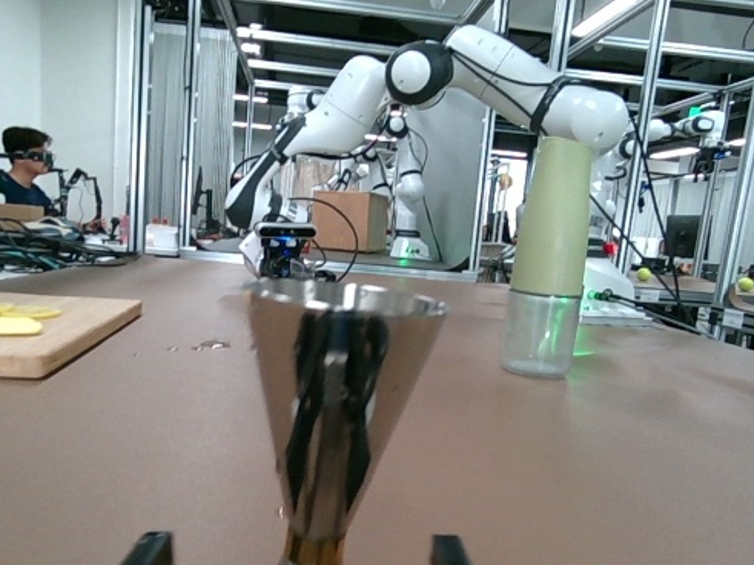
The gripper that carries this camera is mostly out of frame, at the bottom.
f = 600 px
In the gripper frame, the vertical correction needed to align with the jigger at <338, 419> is 5 centimeters up.
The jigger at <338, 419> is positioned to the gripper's right.
